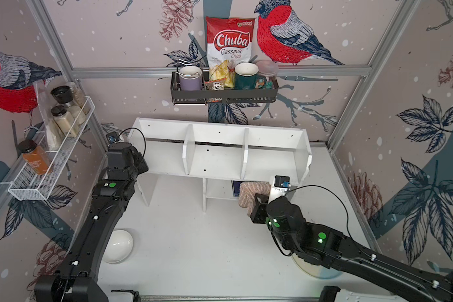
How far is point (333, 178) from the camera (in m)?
1.12
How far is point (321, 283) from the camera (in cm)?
81.3
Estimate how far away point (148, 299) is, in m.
0.80
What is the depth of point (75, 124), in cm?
81.4
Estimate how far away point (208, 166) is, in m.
0.83
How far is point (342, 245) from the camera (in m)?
0.49
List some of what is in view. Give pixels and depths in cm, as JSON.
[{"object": "white ceramic bowl", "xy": [120, 246], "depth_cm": 87.8}]
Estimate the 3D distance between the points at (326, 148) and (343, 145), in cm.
8.6
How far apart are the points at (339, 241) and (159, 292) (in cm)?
59.7
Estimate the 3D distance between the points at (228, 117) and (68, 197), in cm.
79.3
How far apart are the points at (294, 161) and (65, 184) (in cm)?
88.3
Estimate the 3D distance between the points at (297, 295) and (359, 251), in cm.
41.1
